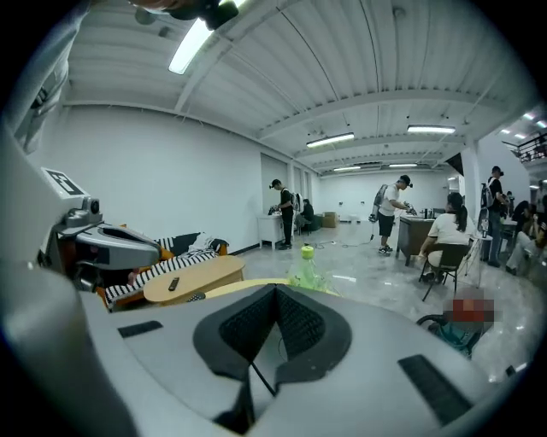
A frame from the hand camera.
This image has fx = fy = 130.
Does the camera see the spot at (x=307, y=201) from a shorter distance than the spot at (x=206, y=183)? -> No
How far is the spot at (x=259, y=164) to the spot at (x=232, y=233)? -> 1.87 m
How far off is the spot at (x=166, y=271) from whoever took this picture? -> 1.20 m
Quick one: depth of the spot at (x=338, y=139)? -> 2.49 m
